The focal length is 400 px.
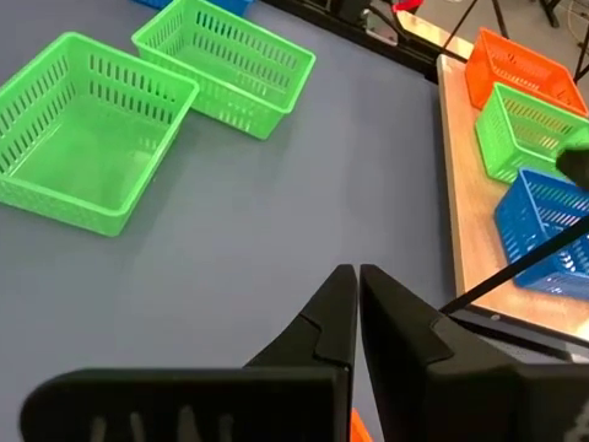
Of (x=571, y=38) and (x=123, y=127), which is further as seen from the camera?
(x=571, y=38)

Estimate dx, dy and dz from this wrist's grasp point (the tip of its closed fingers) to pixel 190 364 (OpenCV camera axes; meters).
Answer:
(-0.089, 0.078, 0.169)

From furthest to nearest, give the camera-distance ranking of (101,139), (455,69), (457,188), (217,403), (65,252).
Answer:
(455,69) > (457,188) > (101,139) > (65,252) > (217,403)

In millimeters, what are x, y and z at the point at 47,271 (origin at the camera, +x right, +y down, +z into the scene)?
(-166, 34, 284)

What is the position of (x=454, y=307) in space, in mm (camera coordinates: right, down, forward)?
(139, 75, 339)

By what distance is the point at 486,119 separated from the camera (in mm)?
448

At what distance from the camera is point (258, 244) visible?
1.127 ft

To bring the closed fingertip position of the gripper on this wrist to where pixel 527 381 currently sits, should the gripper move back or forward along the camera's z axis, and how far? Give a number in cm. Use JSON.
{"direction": "back", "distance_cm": 7.3}

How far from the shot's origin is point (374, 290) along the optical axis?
88 millimetres

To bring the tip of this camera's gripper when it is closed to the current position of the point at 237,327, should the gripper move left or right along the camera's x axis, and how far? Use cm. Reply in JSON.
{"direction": "left", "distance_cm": 6.1}

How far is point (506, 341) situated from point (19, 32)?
53.6 centimetres

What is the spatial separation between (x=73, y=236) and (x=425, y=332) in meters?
0.295

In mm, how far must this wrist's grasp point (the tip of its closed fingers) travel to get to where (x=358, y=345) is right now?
224

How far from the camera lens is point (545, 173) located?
1.202ft

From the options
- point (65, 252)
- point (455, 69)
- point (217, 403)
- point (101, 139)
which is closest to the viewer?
point (217, 403)

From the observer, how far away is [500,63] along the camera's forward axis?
20.52 inches

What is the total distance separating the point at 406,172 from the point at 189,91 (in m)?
0.247

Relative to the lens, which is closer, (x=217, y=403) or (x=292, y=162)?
(x=217, y=403)

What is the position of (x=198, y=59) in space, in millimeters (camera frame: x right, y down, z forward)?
(-105, -178, 452)

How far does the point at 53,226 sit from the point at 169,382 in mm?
310

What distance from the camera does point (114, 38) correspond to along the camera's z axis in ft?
1.399

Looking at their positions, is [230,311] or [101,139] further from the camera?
[101,139]

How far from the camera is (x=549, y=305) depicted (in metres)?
0.351

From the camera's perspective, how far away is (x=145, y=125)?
0.374m

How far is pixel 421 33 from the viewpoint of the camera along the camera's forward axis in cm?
62.5

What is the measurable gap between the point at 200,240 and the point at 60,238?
0.315 feet

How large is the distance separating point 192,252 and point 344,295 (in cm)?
25.4
